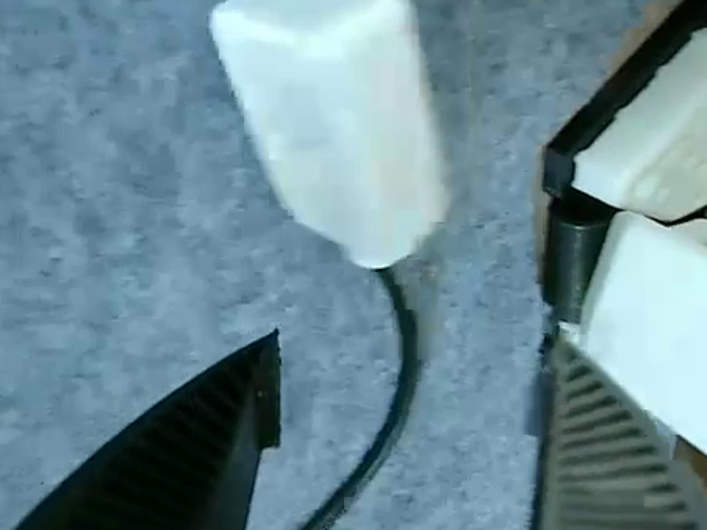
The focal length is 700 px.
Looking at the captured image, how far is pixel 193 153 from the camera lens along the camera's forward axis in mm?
134

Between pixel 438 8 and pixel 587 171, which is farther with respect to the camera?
pixel 587 171

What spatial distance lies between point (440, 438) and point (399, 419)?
1.9cm

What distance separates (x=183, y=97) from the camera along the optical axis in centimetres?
12.8

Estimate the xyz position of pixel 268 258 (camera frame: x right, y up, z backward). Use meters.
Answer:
(-0.019, 0.001, -0.153)

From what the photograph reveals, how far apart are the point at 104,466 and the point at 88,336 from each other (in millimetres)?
50

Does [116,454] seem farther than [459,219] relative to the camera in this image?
No

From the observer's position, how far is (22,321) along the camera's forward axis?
5.15 inches

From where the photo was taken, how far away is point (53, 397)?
0.141m

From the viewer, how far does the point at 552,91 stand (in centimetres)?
17.4

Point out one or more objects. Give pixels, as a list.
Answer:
- white corded block (327, 111)

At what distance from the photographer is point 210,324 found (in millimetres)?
152

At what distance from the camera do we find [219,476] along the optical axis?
9.7 centimetres

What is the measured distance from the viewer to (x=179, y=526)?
0.287 ft

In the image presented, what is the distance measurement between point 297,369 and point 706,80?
13.2cm

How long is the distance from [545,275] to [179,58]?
125 millimetres

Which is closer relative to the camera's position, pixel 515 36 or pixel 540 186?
pixel 515 36

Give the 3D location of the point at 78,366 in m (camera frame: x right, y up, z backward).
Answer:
(-0.055, -0.021, -0.141)
